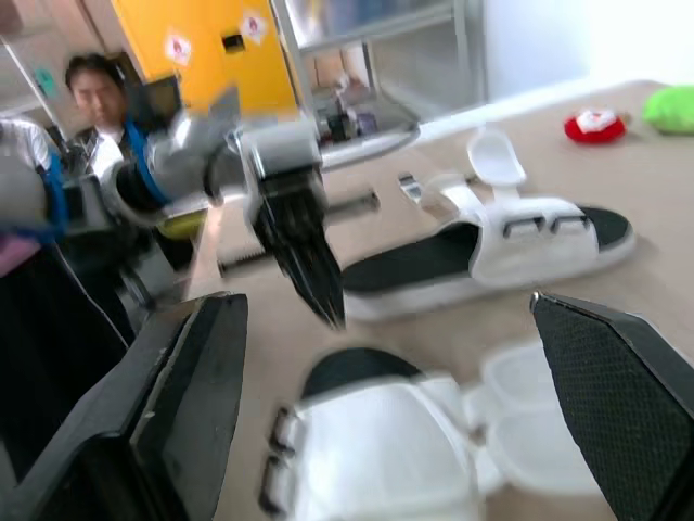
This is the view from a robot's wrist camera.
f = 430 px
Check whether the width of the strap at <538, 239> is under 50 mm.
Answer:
No
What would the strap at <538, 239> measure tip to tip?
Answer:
Roughly 96 mm
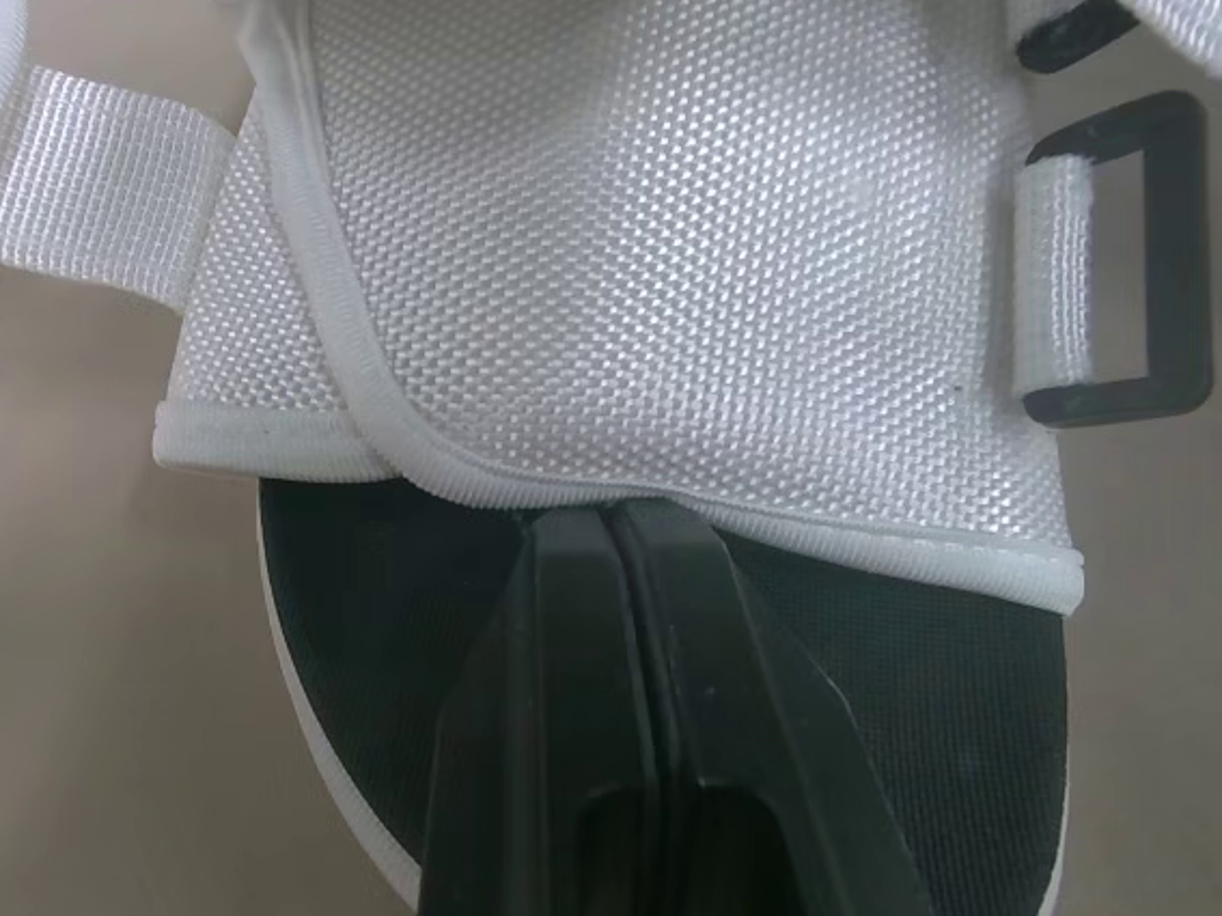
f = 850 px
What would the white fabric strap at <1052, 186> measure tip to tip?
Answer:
Roughly 27 mm
